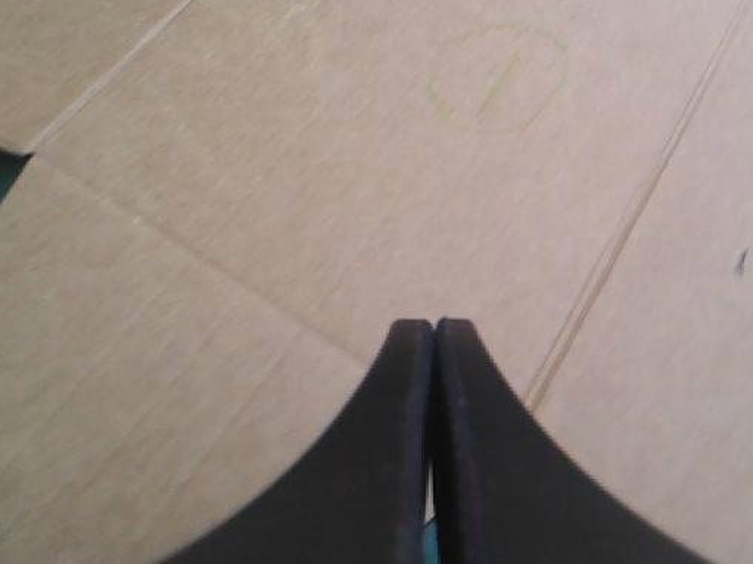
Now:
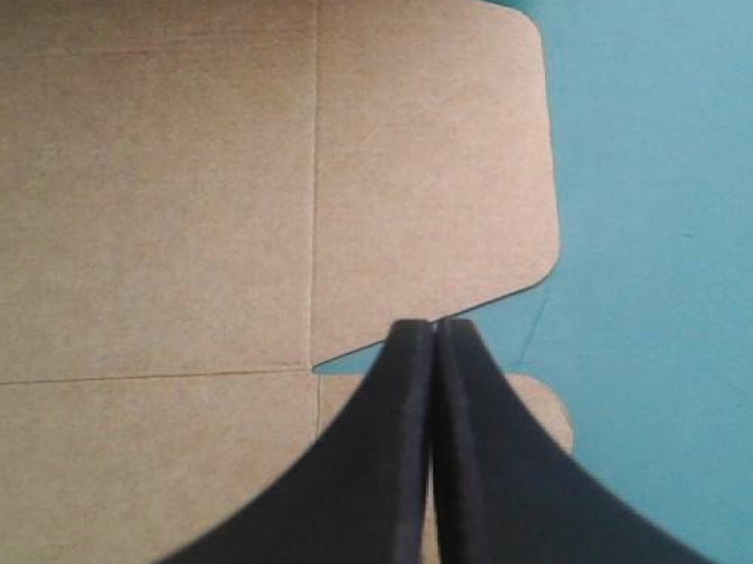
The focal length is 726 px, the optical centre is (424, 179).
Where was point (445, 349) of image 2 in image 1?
on the gripper
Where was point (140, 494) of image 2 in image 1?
out of view
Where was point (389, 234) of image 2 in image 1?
hidden
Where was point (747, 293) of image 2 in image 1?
out of view
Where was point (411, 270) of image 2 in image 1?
hidden
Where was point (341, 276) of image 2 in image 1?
hidden
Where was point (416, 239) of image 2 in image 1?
hidden
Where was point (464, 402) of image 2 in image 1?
on the gripper
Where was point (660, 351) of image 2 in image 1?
out of view
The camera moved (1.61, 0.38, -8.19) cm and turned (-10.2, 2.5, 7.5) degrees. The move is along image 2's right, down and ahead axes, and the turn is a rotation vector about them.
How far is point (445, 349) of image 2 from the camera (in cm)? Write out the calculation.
Match in image 1: it moves with the camera, so can't triangulate
Depth by eye ≈ 10.5 cm
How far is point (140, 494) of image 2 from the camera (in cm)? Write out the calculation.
Match in image 1: out of view, so can't triangulate
Depth by eye ≈ 25.7 cm
